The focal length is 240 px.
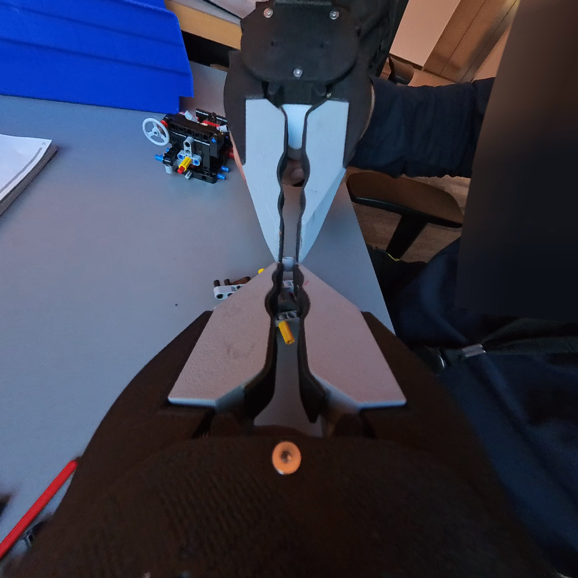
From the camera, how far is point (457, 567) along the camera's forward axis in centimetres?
3.8

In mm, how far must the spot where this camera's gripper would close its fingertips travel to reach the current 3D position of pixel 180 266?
106

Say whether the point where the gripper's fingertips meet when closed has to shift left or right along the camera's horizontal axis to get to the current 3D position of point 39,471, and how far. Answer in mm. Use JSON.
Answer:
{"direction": "left", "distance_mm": 123}

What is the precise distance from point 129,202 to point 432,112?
33.5cm

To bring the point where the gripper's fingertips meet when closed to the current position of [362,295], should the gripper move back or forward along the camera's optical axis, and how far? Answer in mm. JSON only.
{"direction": "forward", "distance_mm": 91}

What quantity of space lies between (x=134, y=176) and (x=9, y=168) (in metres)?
0.09

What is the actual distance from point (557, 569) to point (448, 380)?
15.0 centimetres

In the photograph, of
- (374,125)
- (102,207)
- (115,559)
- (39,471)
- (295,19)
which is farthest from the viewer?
(374,125)

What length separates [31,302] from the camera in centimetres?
16.0

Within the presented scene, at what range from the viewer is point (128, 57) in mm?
269

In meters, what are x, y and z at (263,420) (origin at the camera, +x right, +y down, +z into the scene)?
(-0.017, 0.086, 0.159)

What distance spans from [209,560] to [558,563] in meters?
0.30

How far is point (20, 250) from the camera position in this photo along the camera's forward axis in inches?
6.96

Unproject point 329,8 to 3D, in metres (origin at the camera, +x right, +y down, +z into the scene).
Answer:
(0.024, -0.170, 0.147)

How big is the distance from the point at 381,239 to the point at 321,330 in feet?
4.99

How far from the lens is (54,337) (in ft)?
0.50

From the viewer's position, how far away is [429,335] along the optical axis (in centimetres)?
24.6

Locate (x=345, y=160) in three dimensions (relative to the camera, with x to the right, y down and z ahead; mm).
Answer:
(35, -78, 148)

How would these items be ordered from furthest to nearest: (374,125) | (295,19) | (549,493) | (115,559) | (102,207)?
(374,125), (102,207), (549,493), (295,19), (115,559)

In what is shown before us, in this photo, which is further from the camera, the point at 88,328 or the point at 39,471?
the point at 88,328

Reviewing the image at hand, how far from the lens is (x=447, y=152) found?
297 millimetres

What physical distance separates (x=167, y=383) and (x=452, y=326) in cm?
25.2

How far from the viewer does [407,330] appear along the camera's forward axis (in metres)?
0.27

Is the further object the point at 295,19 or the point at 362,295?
the point at 362,295

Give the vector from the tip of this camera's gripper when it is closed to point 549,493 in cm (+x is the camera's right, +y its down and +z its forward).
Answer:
(18.0, 15.6, 1.5)

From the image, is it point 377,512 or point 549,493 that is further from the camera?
point 549,493

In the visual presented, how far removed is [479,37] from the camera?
4258 millimetres
